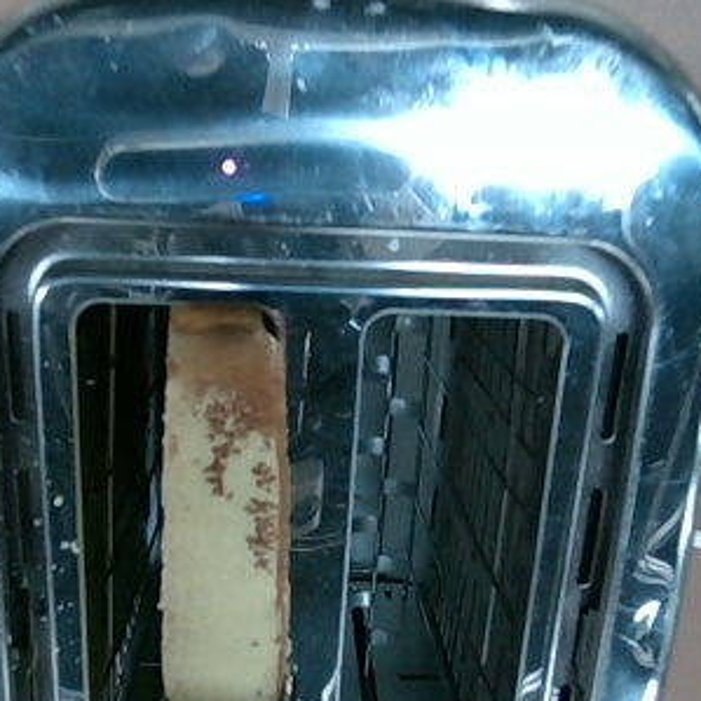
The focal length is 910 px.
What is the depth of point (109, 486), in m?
0.192
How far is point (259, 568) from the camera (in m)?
0.136
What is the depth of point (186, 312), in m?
0.159
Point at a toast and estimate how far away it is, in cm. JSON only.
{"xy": [228, 545], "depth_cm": 13.6}
